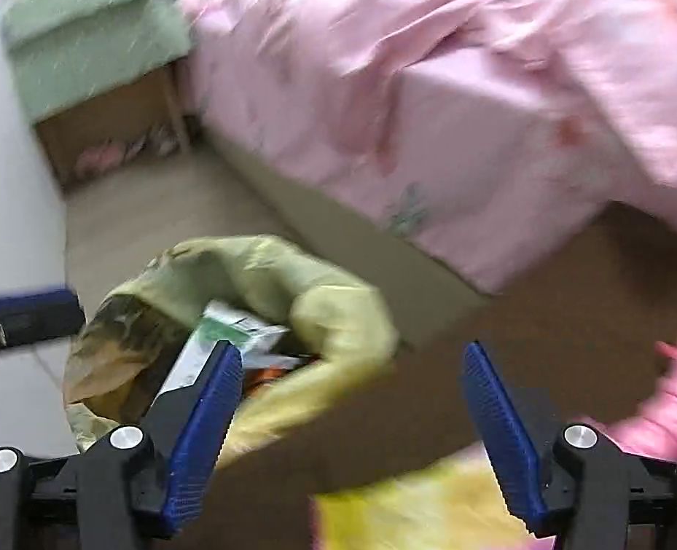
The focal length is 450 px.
Q: Where in the image do you see the green-covered side table, and how far from the camera (in meters)? If it isn't there, say "null".
A: [97, 52], 1.299 metres
Q: The yellow-green bag at [337, 308] closer than 0.23 metres to the lens? Write 1 for yes and 0 for no. If it isn't there, say "null".
A: 0
Q: The spot at [605, 124] is how far from the camera, in meters?
A: 0.312 metres
Q: At which pixel can you see a yellow-pink wrapper, and how far away, in meters? If it isn't there, say "null".
A: [417, 541], 0.167 metres
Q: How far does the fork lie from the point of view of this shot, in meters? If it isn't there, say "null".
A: null
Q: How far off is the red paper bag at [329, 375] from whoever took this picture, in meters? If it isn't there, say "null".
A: null
Q: What is the distance between the pink cover at [498, 74] and the spot at [117, 65], measured point to point, in meters? If it isn't there, say "null".
A: 1.452 metres
